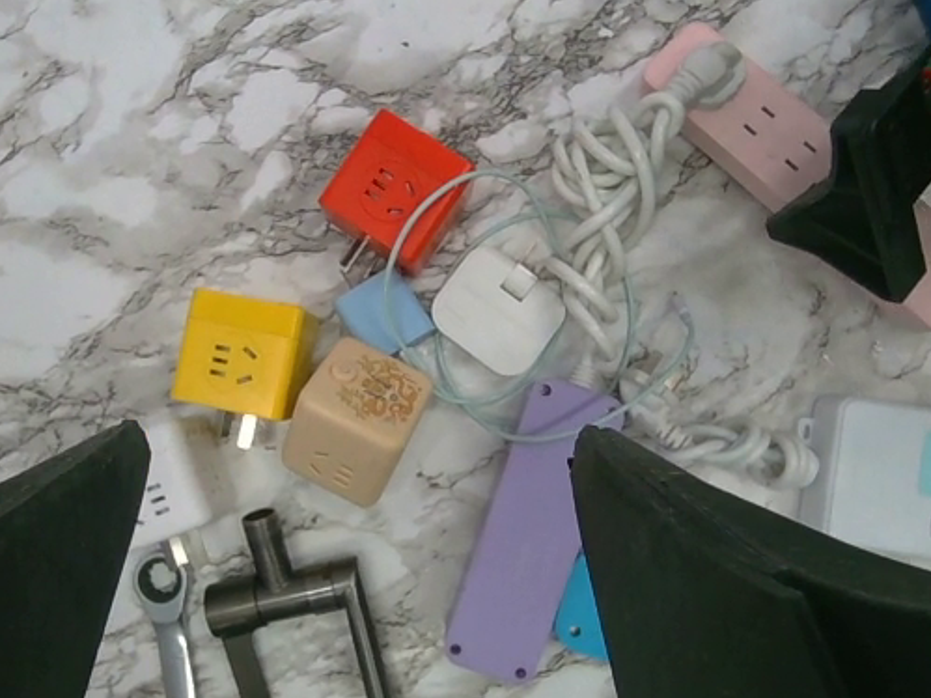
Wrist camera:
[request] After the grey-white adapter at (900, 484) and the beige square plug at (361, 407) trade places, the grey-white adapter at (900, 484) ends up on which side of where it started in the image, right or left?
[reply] Left.
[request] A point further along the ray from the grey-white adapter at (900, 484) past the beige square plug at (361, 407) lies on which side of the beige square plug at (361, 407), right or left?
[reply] Left.
